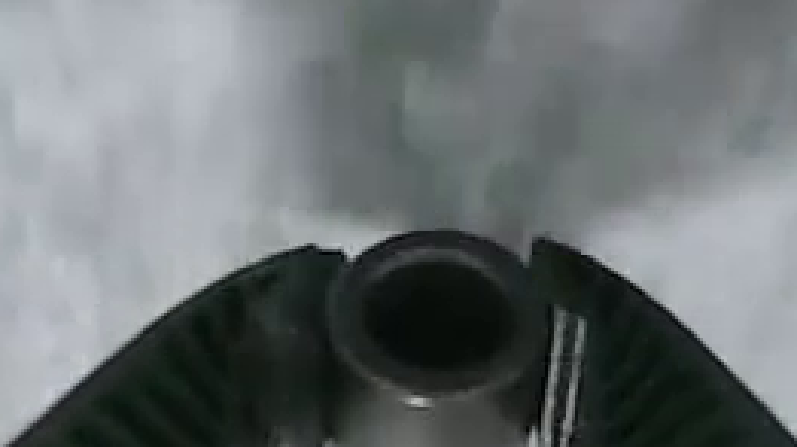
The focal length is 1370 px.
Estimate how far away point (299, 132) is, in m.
0.13
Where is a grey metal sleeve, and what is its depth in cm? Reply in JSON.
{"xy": [439, 326], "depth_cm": 11.8}
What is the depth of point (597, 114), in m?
0.13
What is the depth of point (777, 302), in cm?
13.8
